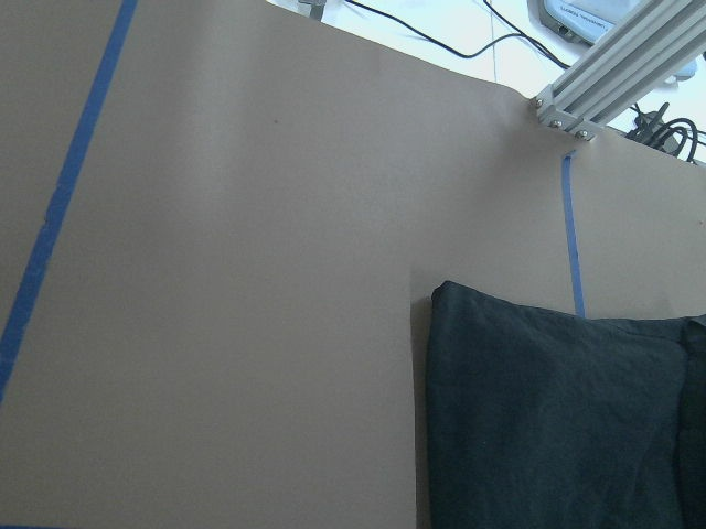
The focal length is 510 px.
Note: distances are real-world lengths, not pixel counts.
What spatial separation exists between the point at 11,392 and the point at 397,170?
0.299m

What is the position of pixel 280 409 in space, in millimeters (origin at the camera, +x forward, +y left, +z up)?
(315, 45, -87)

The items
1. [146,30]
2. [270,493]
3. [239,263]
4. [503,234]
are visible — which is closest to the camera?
[270,493]

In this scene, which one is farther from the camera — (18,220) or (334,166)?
(334,166)

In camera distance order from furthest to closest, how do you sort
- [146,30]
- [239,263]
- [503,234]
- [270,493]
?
[503,234]
[146,30]
[239,263]
[270,493]

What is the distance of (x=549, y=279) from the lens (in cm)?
43.7

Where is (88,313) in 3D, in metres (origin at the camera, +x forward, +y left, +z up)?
(0.294, 0.152, -0.026)

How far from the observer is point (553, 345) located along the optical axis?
411 millimetres

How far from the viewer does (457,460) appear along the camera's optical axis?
13.40 inches

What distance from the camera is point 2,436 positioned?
0.849 ft

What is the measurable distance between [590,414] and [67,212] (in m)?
0.398

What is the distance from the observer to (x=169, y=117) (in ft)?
1.172

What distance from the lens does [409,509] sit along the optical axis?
1.061 feet

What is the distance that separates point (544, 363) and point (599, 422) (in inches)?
2.55

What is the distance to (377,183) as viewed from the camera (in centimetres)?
40.5

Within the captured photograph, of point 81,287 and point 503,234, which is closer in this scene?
point 81,287

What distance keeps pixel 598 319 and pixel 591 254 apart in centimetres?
6.2

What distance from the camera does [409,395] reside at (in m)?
0.352

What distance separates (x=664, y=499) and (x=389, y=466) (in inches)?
9.23

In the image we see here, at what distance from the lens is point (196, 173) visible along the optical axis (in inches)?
13.78

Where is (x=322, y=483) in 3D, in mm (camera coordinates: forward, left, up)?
(309, 19, -130)

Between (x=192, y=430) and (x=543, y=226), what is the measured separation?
0.334 m
